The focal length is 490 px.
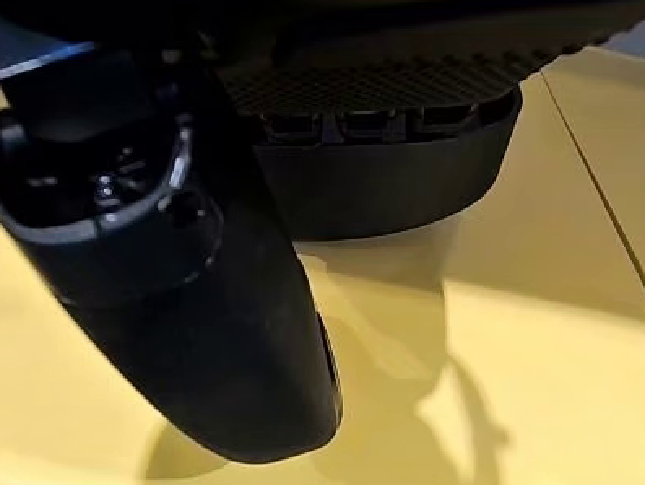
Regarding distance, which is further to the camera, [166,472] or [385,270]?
[385,270]

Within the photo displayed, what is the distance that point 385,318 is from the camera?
167 mm

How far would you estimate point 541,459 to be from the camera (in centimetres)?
13.7

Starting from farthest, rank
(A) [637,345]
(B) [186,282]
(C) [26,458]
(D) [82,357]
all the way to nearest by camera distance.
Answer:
(A) [637,345] > (D) [82,357] > (C) [26,458] > (B) [186,282]

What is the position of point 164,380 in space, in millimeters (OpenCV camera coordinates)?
(-21, 19, 65)

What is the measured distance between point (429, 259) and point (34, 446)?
0.143 metres

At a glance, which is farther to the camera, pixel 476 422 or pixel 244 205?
pixel 476 422

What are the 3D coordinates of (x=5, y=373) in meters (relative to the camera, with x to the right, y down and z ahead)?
(-0.085, 0.035, 0.130)

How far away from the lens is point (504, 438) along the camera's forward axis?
0.140 m

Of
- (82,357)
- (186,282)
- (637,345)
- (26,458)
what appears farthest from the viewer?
(637,345)

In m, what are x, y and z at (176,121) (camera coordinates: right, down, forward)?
(-0.016, -0.013, 0.056)

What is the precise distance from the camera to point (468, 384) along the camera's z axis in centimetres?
15.3

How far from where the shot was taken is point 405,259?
0.626 feet

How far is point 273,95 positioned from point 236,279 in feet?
0.085

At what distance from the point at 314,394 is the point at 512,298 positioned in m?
0.128

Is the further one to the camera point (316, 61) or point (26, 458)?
point (26, 458)

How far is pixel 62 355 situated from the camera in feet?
0.448

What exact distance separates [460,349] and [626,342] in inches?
2.66

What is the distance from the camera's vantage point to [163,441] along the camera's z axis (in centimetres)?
12.1

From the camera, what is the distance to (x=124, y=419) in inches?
4.91

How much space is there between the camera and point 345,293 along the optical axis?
6.78 inches

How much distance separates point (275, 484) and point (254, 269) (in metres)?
0.078

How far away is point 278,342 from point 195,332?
0.045 feet
